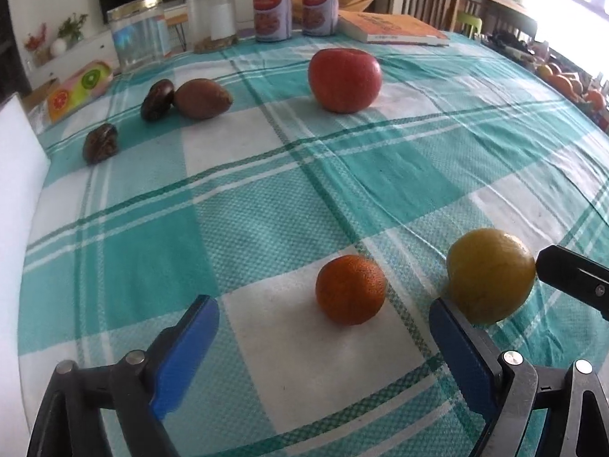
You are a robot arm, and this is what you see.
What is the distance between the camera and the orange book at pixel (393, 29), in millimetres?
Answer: Somewhere near 420 millimetres.
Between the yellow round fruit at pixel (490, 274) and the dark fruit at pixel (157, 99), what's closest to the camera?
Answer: The yellow round fruit, it seems.
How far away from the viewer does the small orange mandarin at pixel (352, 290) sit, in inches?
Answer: That's 4.7 inches.
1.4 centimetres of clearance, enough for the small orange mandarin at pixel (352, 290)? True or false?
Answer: False
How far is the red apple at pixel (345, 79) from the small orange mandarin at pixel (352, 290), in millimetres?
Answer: Straight line: 180 millimetres.
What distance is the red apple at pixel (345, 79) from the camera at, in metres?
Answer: Its depth is about 0.218 metres.
